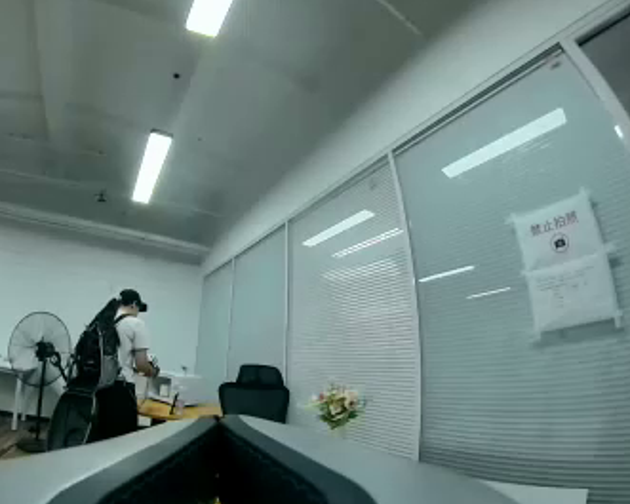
the point at column 0, row 92 depth: 1.70 metres.
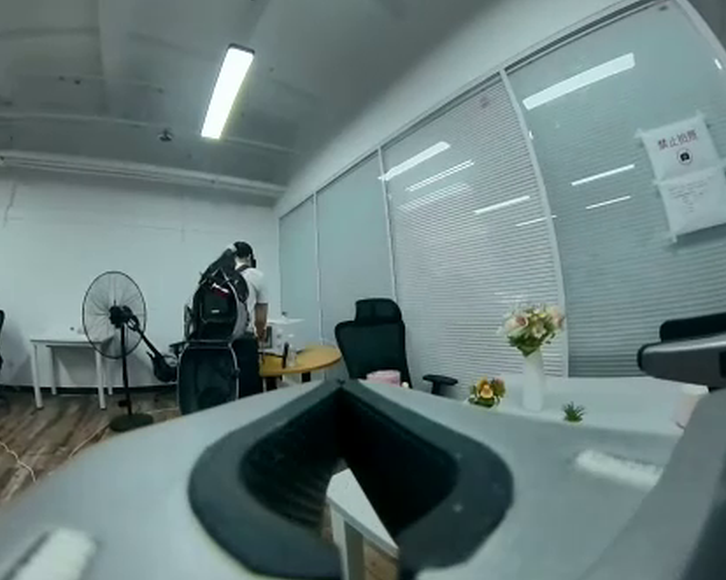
the point at column 248, row 368 depth: 1.26 metres.
